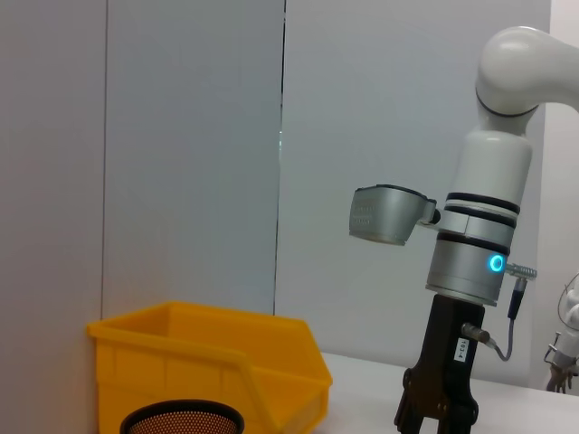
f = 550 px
lens-to-pixel 298,202 distance (inches): 37.1
distance camera to pixel 34,79 (inches): 18.7
nearest pick (pixel 455,268, pixel 325,353): pixel 455,268
line length pixel 34,79 to pixel 325,353 (inches): 24.4
camera depth of pixel 80,418 (inches): 21.4
distance from camera to pixel 70,258 (inches): 20.5
